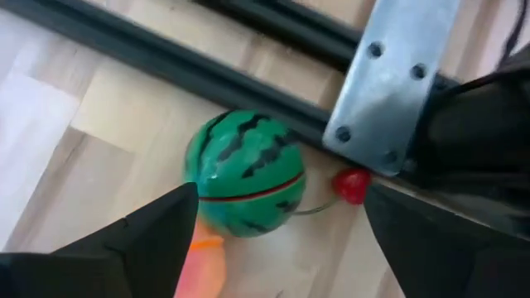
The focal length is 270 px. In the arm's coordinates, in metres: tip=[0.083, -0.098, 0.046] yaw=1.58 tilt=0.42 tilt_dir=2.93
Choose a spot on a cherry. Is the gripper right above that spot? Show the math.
Cherry: pixel (354, 184)
Spot straight below the gripper: (286, 191)
Gap right in the image ~ 0.048 m
Gap up in the image ~ 0.000 m
Image right, in the arm's axes = (cos(yaw), sin(yaw)) = (cos(1.58), sin(1.58)) = (-0.009, 1.000)
Image up, in the arm's axes = (-sin(yaw), cos(yaw)) = (-1.000, -0.009)
Move = gap right * image right + gap up * image up = 0.048 * (-0.009, 1.000) + 0.000 * (-1.000, -0.009) = (0.000, 0.048) m
Target = tip + move = (0.083, -0.098) + (0.000, 0.048) = (0.083, -0.050) m
Distance to move = sqrt(0.000**2 + 0.048**2) = 0.048 m
Lined up (within 0.02 m)? 0.048 >= 0.02, so no
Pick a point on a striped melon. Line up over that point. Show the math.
Striped melon: pixel (244, 173)
Spot straight below the gripper: (286, 191)
Gap right in the image ~ -0.018 m
Gap up in the image ~ 0.008 m
Image right, in the arm's axes = (cos(yaw), sin(yaw)) = (cos(1.58), sin(1.58)) = (-0.009, 1.000)
Image up, in the arm's axes = (-sin(yaw), cos(yaw)) = (-1.000, -0.009)
Move = gap right * image right + gap up * image up = -0.018 * (-0.009, 1.000) + 0.008 * (-1.000, -0.009) = (-0.008, -0.018) m
Target = tip + move = (0.083, -0.098) + (-0.008, -0.018) = (0.075, -0.116) m
Distance to move = sqrt((-0.008)**2 + (-0.018)**2) = 0.01970 m
Lined up before the move (within 0.02 m)? 0.01970 < 0.02, so yes
